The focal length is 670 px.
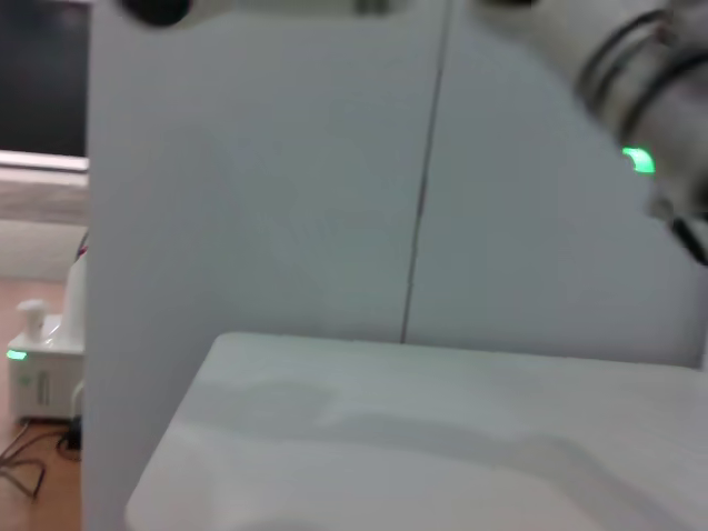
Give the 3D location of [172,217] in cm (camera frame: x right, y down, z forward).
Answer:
(-20.6, -5.5, 77.1)

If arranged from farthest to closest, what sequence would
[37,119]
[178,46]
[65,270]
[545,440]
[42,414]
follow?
[37,119]
[65,270]
[42,414]
[178,46]
[545,440]

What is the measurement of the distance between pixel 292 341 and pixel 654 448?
1.258ft

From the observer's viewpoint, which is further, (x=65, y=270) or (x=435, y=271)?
(x=65, y=270)

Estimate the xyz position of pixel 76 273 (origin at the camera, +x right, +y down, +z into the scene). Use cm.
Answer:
(-74.6, 2.2, 182.8)

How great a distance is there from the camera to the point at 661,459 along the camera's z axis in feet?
1.834

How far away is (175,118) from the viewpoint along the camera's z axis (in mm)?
747

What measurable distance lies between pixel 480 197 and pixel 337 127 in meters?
0.184

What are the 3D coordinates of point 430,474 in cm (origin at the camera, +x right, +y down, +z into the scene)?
(5.8, 15.8, 50.8)

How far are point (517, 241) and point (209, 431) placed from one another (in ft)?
1.410

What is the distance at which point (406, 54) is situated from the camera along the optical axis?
74.1cm

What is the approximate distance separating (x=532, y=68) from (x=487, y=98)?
0.192 ft

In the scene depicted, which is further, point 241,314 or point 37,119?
point 37,119

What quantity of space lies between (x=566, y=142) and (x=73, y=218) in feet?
11.480

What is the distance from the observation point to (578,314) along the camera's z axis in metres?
0.817

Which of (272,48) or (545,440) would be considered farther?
(272,48)

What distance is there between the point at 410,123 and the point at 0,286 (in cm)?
253.6

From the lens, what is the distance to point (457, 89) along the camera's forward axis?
75.1cm

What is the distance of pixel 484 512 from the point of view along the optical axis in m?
0.465

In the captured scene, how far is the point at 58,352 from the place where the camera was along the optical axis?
180.0 centimetres

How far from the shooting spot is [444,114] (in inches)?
29.78

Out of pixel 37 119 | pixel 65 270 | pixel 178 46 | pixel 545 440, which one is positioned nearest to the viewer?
pixel 545 440

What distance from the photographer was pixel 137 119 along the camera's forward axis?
29.40 inches
